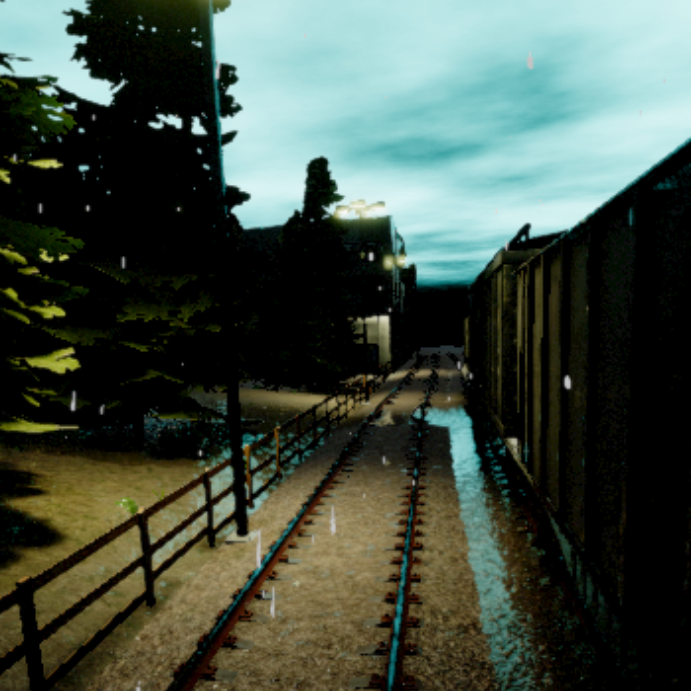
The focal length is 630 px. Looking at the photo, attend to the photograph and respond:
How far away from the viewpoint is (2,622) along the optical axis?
22.4 feet

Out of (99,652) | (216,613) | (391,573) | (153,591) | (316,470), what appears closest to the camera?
(99,652)

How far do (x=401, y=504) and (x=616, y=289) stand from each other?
8.70 metres

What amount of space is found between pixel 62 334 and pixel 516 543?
11825 mm

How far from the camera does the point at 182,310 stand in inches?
668

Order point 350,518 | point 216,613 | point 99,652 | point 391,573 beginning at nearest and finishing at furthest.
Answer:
point 99,652 → point 216,613 → point 391,573 → point 350,518

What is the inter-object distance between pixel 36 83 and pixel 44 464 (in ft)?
26.2

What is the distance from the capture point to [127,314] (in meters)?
16.2

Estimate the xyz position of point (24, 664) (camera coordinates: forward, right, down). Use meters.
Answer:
(6.24, -3.51, 3.48)

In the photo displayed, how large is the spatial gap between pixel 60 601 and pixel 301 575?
3.36 metres

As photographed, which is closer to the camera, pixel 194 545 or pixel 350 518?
pixel 194 545

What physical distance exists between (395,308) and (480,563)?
215 ft

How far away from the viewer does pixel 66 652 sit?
6683 mm

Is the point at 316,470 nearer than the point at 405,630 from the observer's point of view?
No

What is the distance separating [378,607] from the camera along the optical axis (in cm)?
777

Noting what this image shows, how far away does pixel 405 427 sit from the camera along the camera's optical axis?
23870 mm

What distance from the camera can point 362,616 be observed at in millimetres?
7496

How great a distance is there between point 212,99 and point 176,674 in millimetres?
8797

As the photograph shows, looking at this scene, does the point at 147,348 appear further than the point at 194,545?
Yes

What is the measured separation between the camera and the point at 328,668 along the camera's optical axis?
6.27 metres

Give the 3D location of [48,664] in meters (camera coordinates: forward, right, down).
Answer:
(6.39, -3.32, 3.56)

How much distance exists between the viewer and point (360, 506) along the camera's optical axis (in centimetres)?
1279

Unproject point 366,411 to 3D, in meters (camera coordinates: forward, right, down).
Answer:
(29.74, 0.94, 3.30)
